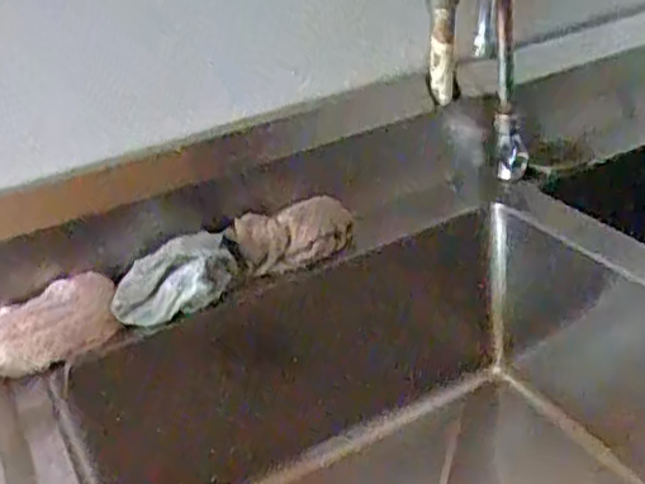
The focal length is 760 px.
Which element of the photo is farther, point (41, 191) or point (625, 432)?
point (625, 432)

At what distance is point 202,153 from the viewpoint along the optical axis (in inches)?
29.62

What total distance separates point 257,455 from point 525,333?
338 millimetres

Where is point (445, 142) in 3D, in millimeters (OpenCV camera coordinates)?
(145, -117, 893)

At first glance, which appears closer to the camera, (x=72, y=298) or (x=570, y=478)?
(x=72, y=298)

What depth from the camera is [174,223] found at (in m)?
0.781

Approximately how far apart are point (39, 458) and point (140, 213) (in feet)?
0.896

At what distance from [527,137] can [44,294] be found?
0.554 meters

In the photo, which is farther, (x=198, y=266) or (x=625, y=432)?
(x=625, y=432)

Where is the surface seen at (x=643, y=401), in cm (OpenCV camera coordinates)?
(33.4, 16.6, 78.6)

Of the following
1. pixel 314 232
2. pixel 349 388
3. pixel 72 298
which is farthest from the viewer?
pixel 349 388

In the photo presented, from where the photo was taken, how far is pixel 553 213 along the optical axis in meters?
0.864

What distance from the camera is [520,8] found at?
37.37 inches

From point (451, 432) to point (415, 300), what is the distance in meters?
0.156

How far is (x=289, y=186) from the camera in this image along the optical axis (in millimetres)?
790

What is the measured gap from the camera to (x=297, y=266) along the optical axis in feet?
2.519

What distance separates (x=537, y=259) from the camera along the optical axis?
82.3 cm

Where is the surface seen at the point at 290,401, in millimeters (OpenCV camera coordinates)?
(-35, 176, 845)

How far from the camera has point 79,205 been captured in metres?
0.745

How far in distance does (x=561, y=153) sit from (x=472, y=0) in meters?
0.265

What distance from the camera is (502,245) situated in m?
0.835

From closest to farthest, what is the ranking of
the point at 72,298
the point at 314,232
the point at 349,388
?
the point at 72,298
the point at 314,232
the point at 349,388

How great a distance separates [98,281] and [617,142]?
904mm
